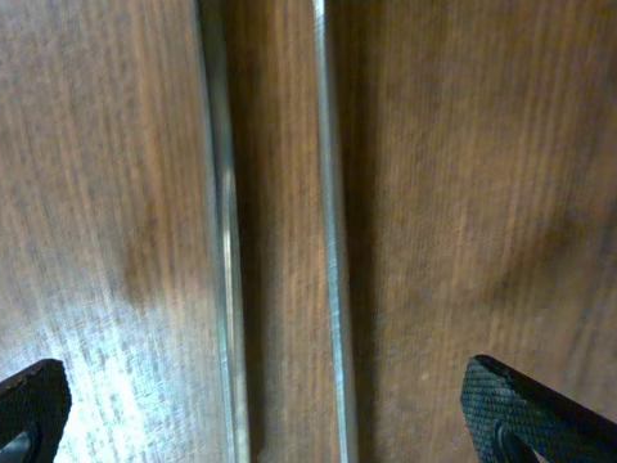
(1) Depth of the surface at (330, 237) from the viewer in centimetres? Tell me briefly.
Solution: 10.2cm, roughly.
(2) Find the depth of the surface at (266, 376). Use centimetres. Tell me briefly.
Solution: Roughly 11.6cm from the viewpoint.
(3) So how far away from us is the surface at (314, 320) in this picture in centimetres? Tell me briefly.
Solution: Depth: 11.1cm.
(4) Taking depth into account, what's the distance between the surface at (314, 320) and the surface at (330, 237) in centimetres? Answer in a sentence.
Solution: That's roughly 2.4cm.
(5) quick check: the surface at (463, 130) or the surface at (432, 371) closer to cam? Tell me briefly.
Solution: The surface at (463, 130), by the look of it.
